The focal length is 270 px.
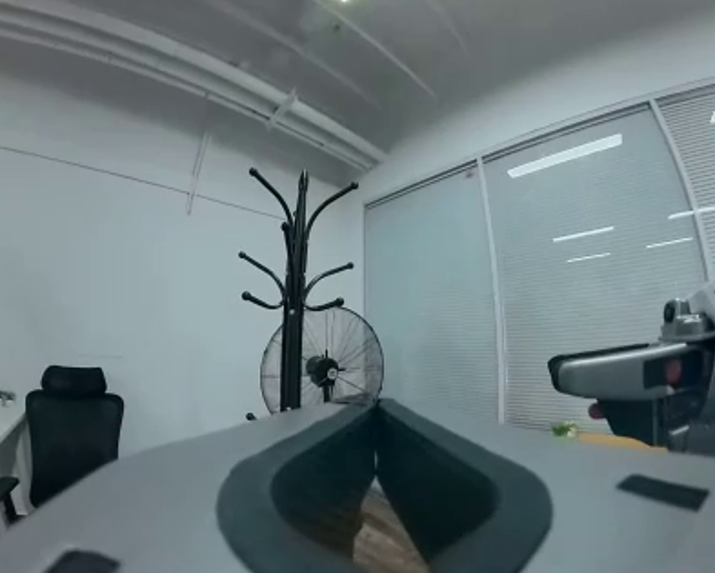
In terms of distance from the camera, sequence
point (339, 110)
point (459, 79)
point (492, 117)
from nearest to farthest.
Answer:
point (492, 117) → point (459, 79) → point (339, 110)

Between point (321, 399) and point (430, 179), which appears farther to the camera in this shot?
point (430, 179)

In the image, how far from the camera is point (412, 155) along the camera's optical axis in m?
2.031

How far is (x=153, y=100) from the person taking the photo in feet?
4.760

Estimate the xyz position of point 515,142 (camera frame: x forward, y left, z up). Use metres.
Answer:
(1.383, -0.956, 0.870)

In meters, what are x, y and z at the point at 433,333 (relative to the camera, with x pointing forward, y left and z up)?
(1.722, -0.492, -0.310)

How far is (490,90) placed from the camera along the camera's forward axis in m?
1.558

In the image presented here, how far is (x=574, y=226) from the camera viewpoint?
3.803 ft

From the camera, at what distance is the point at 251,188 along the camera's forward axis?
196.4 centimetres

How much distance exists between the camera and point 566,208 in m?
1.189

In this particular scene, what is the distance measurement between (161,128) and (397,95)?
2.020 metres

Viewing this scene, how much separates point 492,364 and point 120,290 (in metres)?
2.155

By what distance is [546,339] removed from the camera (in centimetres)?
122.5

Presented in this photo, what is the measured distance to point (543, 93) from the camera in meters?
1.281

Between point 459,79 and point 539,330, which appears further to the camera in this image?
point 459,79

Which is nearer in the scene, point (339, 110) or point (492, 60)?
point (492, 60)

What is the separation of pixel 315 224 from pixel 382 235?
613 mm

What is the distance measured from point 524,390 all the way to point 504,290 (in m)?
0.558

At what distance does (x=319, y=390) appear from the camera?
5.213ft

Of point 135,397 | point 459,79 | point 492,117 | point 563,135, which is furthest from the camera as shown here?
point 459,79

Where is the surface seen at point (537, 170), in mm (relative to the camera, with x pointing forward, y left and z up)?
(1309, -1032, 665)

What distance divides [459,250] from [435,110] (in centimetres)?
122.1

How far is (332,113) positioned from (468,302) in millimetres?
2026
